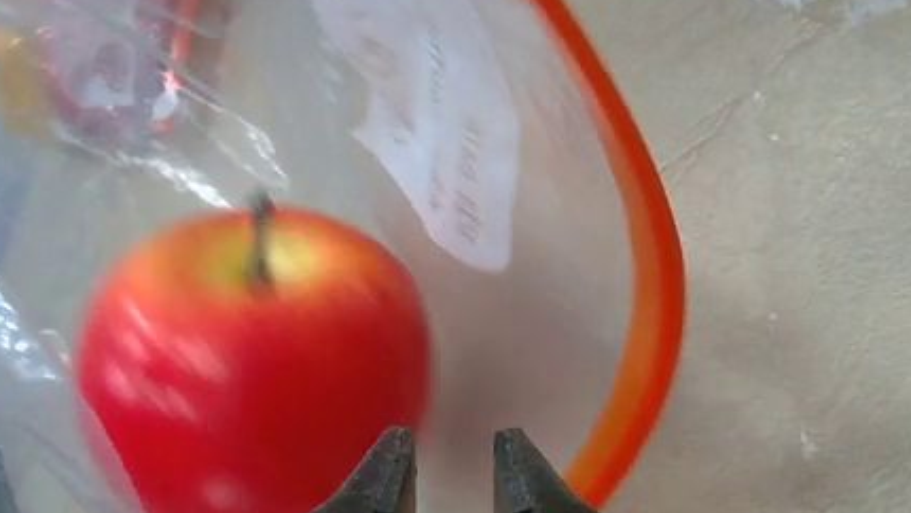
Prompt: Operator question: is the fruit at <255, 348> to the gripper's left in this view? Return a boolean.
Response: true

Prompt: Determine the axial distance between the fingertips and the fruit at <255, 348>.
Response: I'd say 2.4 centimeters.

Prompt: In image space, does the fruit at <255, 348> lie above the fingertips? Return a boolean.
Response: True.

